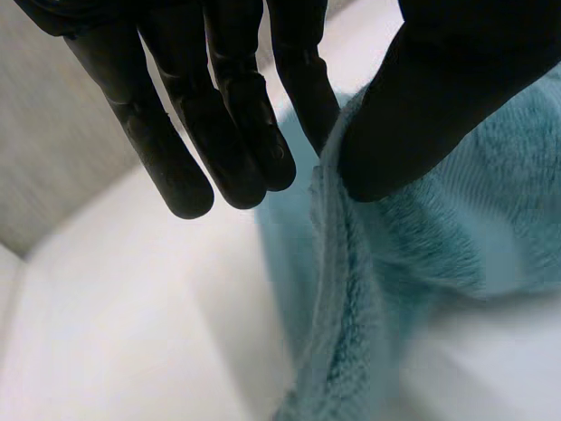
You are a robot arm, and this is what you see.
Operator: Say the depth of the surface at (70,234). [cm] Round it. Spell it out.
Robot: Fifty-six centimetres
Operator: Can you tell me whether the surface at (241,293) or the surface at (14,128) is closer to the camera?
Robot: The surface at (241,293)
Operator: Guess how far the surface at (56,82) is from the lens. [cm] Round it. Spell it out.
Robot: Fifty-four centimetres
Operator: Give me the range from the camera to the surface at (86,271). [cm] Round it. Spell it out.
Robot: Forty-four centimetres
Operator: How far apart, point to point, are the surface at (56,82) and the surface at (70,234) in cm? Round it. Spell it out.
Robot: Twenty-three centimetres
